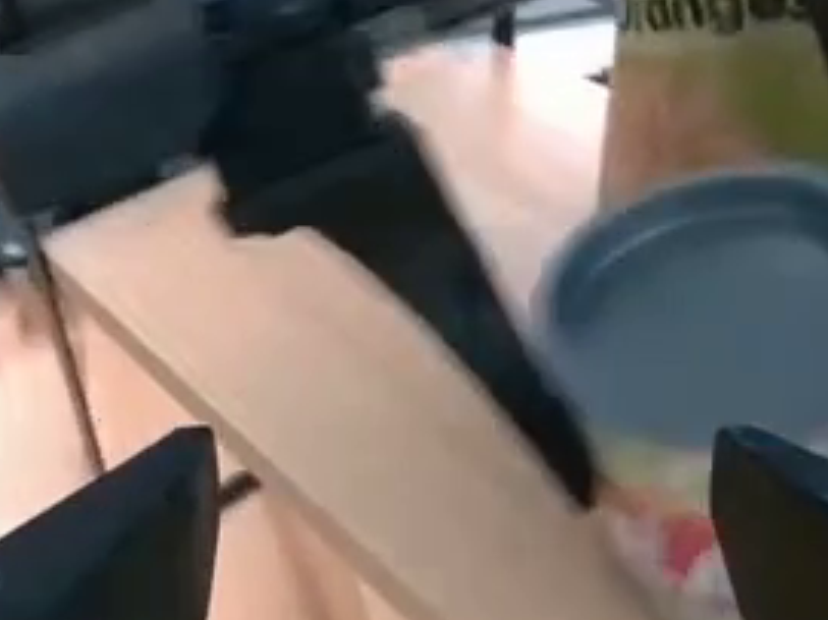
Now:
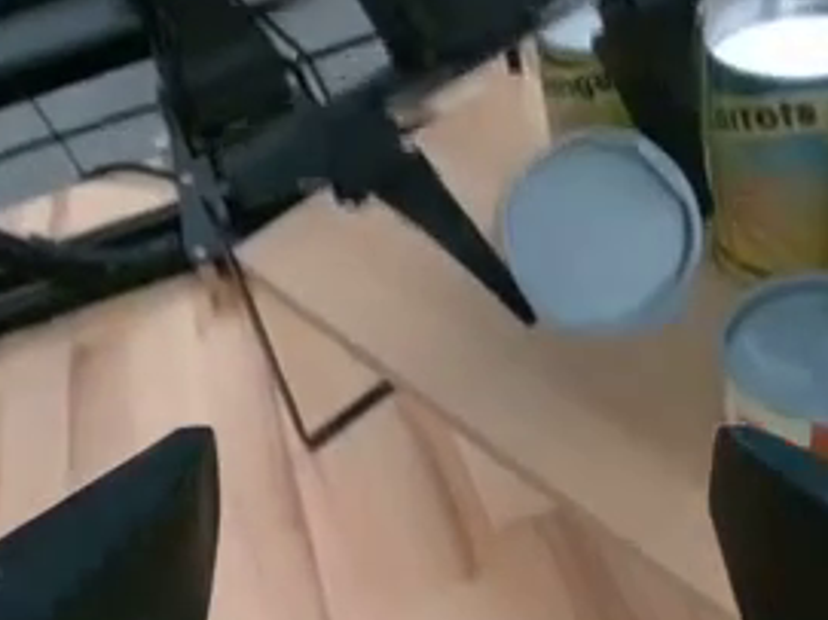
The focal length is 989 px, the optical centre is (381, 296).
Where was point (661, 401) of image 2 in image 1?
hidden
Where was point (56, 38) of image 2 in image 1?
out of view
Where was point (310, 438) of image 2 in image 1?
hidden
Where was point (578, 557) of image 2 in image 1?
out of view
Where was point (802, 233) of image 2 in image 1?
out of view
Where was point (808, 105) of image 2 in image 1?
out of view
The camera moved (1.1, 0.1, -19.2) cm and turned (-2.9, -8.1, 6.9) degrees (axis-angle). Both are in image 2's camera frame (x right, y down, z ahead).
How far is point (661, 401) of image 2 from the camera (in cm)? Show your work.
In image 1: hidden, so can't triangulate
Depth by eye ≈ 36.5 cm
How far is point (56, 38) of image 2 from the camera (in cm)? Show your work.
In image 1: out of view, so can't triangulate
Depth by eye ≈ 100.0 cm
